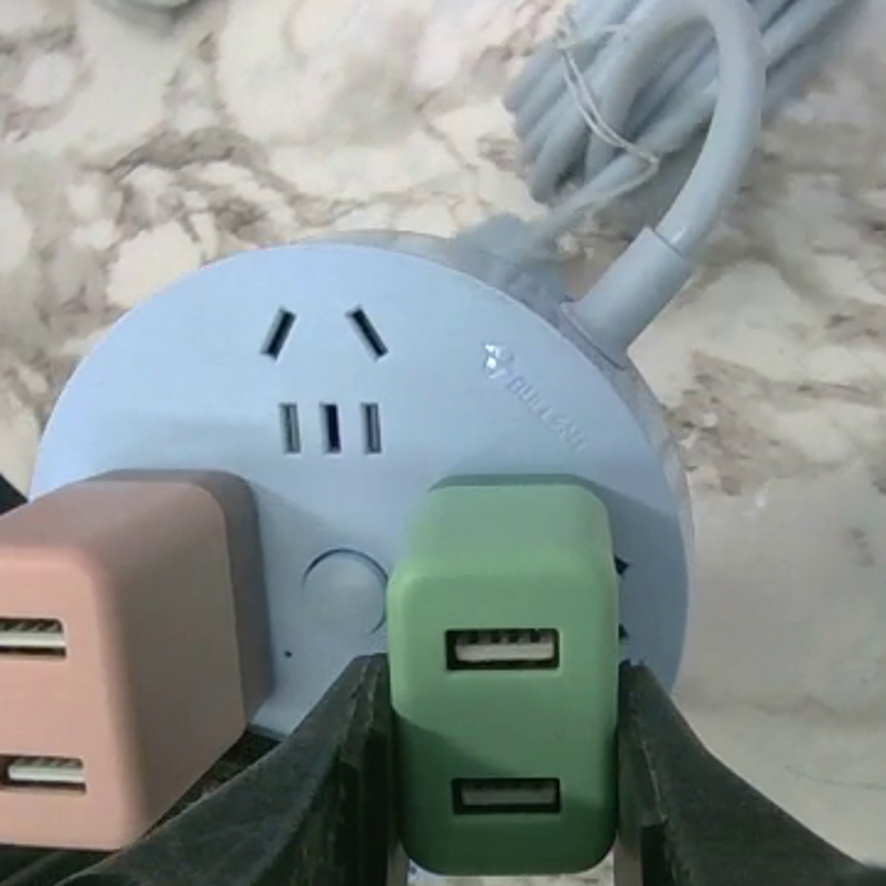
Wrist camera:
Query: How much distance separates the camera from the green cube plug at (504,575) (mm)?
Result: 122
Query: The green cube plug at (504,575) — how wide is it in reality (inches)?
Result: 1.0
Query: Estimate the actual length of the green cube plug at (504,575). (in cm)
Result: 5.1
